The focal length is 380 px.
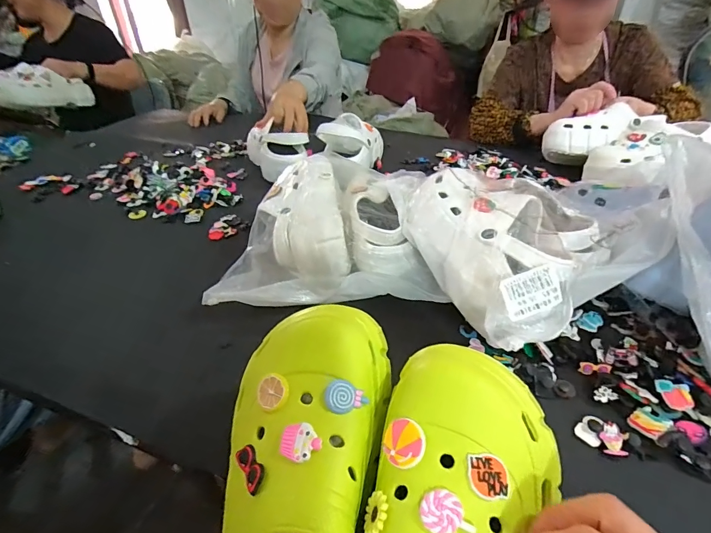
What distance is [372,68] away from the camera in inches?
92.09

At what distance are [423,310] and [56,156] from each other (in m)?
0.923

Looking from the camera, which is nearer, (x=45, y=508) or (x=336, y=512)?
(x=336, y=512)

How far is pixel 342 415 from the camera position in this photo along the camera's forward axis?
0.247 meters

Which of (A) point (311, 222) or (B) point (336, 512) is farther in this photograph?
(A) point (311, 222)

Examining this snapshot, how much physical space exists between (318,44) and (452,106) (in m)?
1.570

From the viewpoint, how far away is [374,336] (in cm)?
28.9

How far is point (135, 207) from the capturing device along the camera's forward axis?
721 mm

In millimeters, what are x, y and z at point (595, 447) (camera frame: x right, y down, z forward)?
(215, 162, 340)

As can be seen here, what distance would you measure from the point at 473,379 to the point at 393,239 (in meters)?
0.263

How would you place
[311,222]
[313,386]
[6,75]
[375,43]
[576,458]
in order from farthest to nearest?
[375,43], [6,75], [311,222], [576,458], [313,386]

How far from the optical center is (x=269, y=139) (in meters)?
0.790

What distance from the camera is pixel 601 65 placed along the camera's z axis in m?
0.969

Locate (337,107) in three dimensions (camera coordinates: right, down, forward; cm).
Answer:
(-6.5, -56.2, 134.4)

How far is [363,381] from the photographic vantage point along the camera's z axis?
0.857 ft

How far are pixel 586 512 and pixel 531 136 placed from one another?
34.35 inches

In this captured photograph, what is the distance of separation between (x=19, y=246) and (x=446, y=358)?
2.642 feet

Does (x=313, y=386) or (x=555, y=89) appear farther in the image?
(x=555, y=89)

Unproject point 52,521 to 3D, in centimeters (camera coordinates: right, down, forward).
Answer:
(-68.6, 57.9, 86.1)

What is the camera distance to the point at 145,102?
5.250 feet

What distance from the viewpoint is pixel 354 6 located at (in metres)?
2.413

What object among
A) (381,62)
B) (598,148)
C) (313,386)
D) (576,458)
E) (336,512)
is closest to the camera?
(336,512)

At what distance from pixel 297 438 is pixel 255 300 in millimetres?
278
